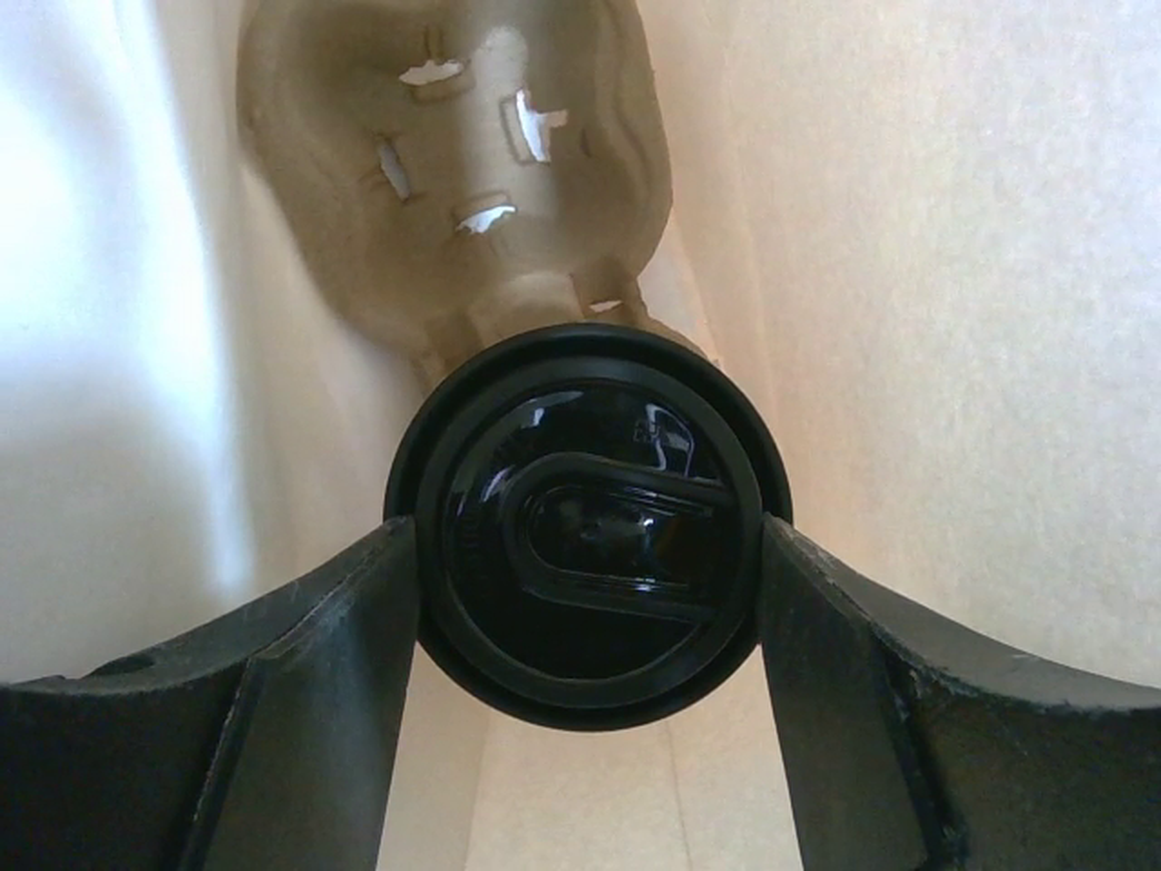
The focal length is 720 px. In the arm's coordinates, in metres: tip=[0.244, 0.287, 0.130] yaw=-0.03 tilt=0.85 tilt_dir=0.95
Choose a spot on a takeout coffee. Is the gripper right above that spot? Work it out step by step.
Takeout coffee: at (585, 490)
Going straight down, the gripper lands at: (588, 532)
Gap right in the image: about -0.003 m
Gap up in the image: about 0.010 m
Image right, in the arm's axes = (cos(yaw), sin(yaw)) = (cos(-0.03), sin(-0.03)) = (1.000, -0.030)
Image up, in the arm's axes = (-sin(yaw), cos(yaw)) = (0.030, 1.000)
Move = gap right * image right + gap up * image up = -0.003 * (1.000, -0.030) + 0.010 * (0.030, 1.000) = (-0.003, 0.010) m
New position = tip + move = (0.244, 0.287) + (-0.003, 0.010) = (0.241, 0.297) m
Length of the move = sqrt((-0.003)^2 + 0.010^2) = 0.010 m
Lined up (within 0.02 m)? 0.010 < 0.02, so yes
